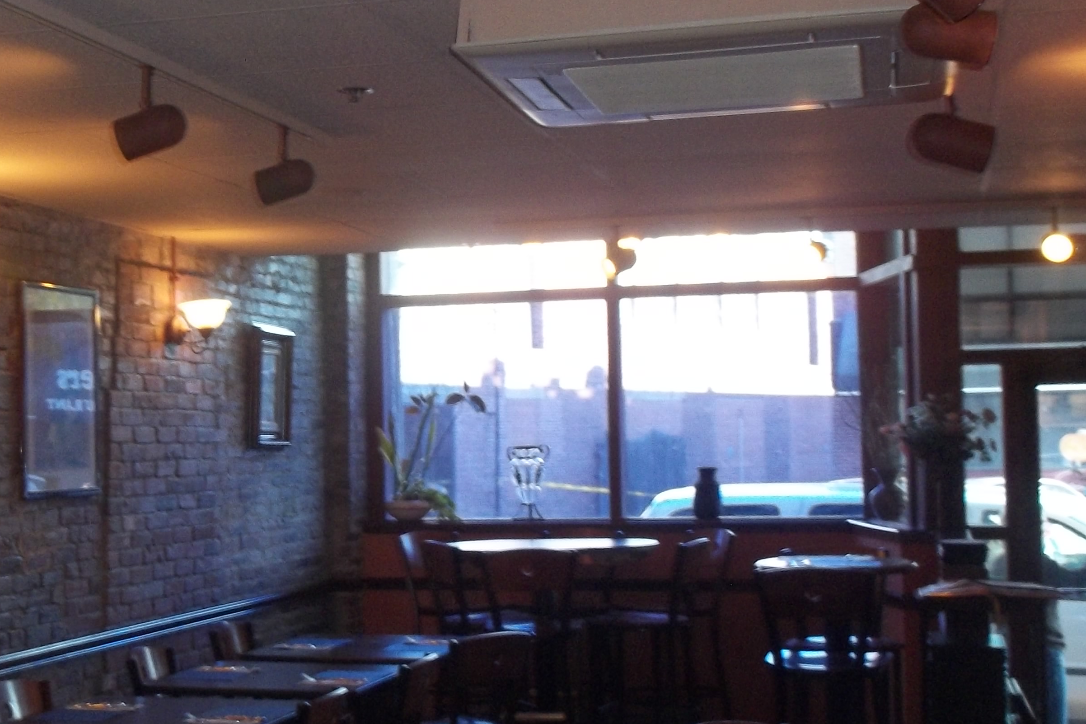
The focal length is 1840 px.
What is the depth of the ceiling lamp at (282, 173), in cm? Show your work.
Edge pixels: (279, 127), (314, 182)
Actual size ≈ 17.9 cm
Apparent size = √((314 − 279)² + (182 − 127)²) = 65 px
Distance = focal length × actual size ÷ apparent size = 1840 × 17.9 ÷ 65 = 506.7 cm
